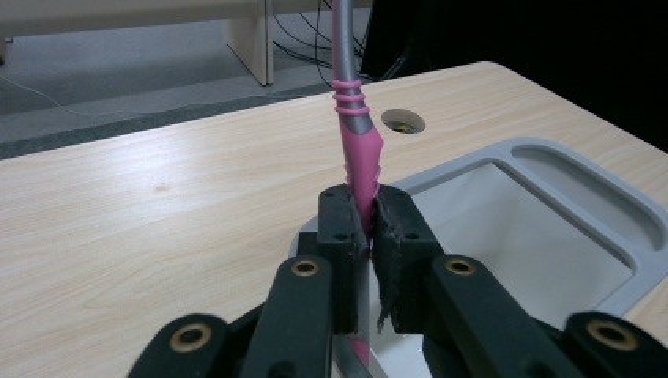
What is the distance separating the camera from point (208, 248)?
0.780 ft

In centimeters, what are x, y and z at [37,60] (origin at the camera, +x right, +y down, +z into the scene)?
(-144.7, -62.7, 165.3)

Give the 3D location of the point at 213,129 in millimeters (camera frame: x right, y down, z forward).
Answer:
(-119, -58, 336)

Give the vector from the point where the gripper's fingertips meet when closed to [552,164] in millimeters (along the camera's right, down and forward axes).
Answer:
(98, -20, 54)

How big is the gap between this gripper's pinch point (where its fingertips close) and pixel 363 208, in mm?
14

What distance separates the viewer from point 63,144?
125.4cm

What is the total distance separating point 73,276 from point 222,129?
178 mm

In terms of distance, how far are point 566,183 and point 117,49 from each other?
222.5 centimetres

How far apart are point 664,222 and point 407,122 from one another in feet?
0.965

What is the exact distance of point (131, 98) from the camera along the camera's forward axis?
1.512 meters

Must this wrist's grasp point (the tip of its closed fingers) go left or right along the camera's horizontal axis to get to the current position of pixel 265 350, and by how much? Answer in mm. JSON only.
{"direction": "left", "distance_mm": 20}

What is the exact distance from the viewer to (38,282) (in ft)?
0.678

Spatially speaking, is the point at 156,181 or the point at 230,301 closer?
the point at 230,301

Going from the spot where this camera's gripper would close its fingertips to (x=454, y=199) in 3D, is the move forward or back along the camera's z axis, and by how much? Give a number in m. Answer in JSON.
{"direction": "forward", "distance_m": 0.056}

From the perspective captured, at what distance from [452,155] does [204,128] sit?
9.89 inches

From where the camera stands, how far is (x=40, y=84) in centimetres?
151.2

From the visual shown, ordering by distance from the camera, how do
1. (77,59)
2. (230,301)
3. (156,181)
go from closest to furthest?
(230,301), (156,181), (77,59)

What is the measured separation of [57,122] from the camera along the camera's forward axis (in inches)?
52.73

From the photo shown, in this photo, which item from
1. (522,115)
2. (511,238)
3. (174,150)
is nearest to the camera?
(511,238)

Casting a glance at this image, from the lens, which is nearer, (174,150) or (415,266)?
(415,266)

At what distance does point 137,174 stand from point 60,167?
0.062 m

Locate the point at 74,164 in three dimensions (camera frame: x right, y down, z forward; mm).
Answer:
(-215, -21, 281)

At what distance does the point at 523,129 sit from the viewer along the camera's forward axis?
399 mm

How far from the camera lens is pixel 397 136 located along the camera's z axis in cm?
36.3

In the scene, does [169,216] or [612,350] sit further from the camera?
[169,216]

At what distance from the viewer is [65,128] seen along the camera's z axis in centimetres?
131.9

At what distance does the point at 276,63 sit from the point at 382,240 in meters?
1.949
